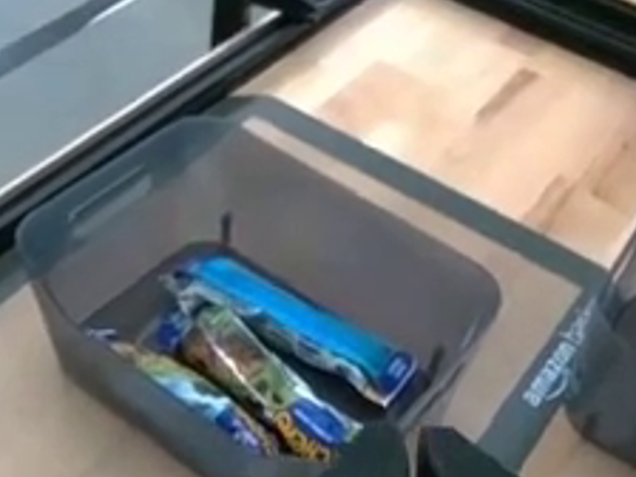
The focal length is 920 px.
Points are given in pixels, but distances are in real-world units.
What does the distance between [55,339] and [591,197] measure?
355mm

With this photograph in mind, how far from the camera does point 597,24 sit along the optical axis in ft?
2.405

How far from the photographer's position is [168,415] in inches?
16.17

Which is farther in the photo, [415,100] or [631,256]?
[415,100]

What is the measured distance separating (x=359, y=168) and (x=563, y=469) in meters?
0.239

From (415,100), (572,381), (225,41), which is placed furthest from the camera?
(225,41)

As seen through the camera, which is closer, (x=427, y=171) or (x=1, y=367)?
(x=1, y=367)

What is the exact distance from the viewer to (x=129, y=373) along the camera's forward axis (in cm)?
41.4

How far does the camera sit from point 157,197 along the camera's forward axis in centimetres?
48.9

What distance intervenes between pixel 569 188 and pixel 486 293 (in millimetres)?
208

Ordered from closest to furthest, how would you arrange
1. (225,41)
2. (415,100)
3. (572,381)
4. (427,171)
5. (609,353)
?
(609,353) < (572,381) < (427,171) < (415,100) < (225,41)

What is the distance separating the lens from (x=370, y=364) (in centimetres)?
45.4

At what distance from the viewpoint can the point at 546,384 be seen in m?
0.487

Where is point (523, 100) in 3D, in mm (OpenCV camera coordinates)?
(149, -99, 673)

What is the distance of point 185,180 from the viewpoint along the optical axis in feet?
1.636

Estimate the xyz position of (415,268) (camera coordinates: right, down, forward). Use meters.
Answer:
(0.048, 0.015, 0.453)

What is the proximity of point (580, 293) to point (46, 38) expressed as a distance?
1.895 m

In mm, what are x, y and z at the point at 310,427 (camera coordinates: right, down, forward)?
(-3, 87, 418)

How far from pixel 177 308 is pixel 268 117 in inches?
7.84

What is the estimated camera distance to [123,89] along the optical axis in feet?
6.756

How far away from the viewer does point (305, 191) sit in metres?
0.480

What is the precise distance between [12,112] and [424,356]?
5.552 feet

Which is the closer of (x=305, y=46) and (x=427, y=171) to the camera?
(x=427, y=171)
